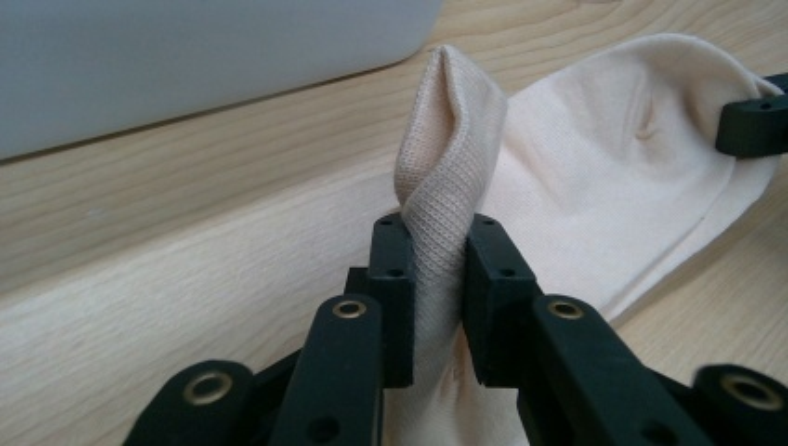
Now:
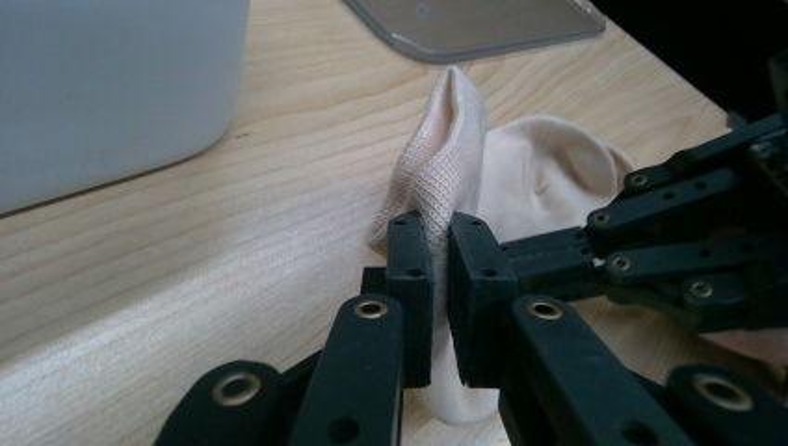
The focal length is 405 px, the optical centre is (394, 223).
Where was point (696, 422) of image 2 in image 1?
on the gripper
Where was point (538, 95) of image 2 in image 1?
[692, 30]
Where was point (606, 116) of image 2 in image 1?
[771, 52]
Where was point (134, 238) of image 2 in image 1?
[367, 116]
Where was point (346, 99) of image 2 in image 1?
[510, 26]
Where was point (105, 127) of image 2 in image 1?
[365, 22]
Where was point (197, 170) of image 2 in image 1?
[403, 72]
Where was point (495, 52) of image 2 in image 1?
out of view
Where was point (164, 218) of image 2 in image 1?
[385, 104]
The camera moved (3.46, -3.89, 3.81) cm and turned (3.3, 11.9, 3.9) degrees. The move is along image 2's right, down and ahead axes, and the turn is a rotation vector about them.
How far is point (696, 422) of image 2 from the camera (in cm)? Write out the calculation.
In image 1: it moves with the camera, so can't triangulate
Estimated depth ≈ 4.9 cm
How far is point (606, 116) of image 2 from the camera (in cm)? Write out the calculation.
In image 1: (771, 52)
Lens distortion: small
Corrected for the turn = (771, 52) rotated by (-3.3, -11.9, -3.9) degrees = (623, 82)
Disparity in y = 82 - 116 = -34 px
Pixels from centre = 82 - 223 = -141 px
Depth = (focal length * move down - pixels from centre * move ahead) / disparity = (405 * (-3.89) - (-141) * 3.81) / (-34) = (-1575.45 - (-537.21)) / (-34) = -1038.24 / (-34) = 30.5 cm
